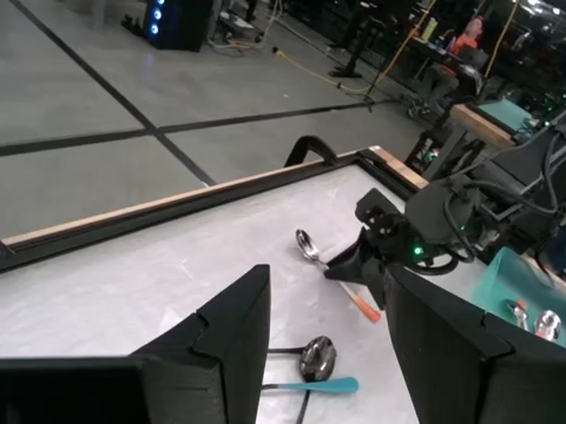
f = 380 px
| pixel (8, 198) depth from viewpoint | 1.51 meters |
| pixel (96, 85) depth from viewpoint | 2.44 meters |
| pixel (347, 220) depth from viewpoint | 0.68 meters |
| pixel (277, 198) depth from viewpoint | 0.65 meters |
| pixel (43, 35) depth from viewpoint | 2.68 meters |
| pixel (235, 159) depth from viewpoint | 2.36 meters |
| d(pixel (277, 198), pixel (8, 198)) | 1.37 meters |
